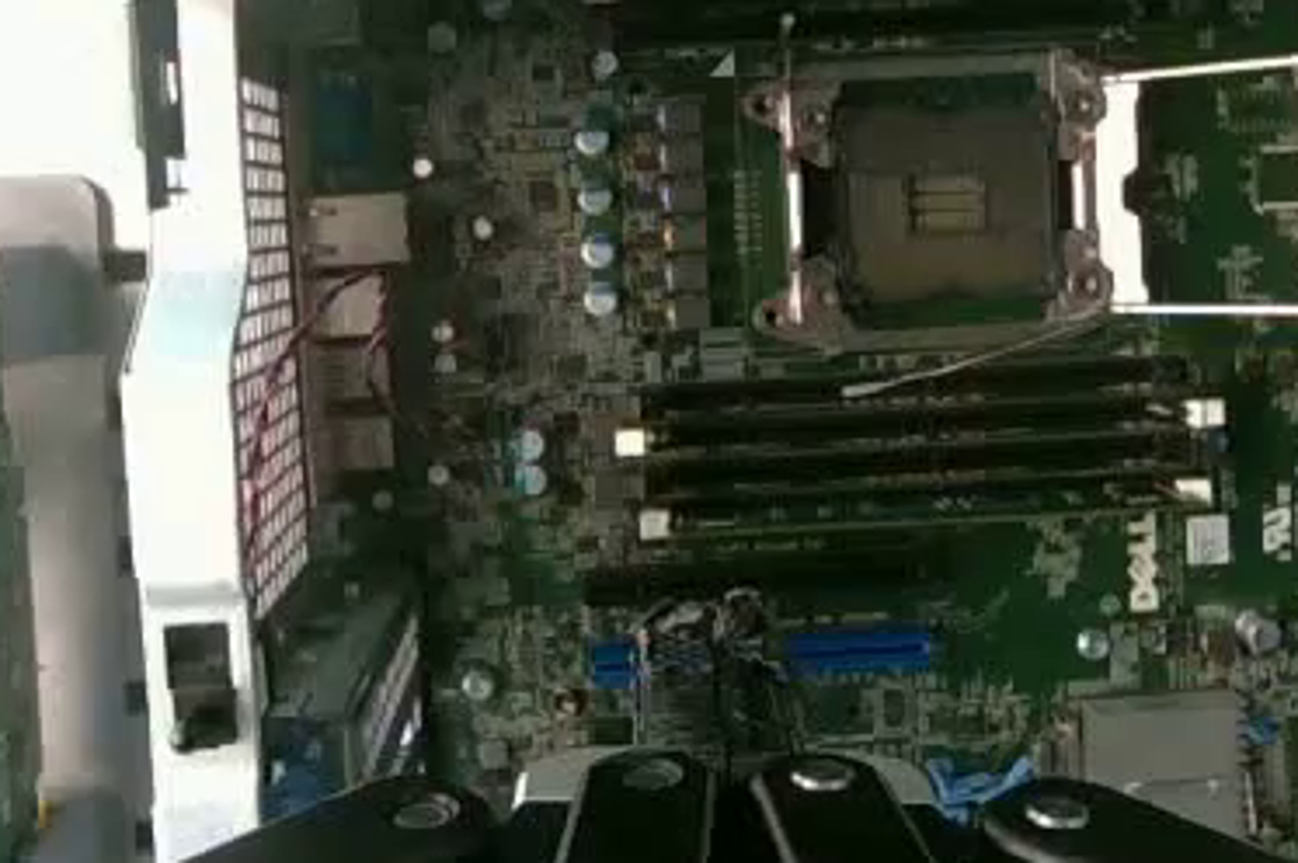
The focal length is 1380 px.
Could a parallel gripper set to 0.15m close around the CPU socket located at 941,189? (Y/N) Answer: Y
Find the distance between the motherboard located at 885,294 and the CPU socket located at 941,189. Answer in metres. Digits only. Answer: 0.031
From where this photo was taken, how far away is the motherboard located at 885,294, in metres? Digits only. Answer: 0.359
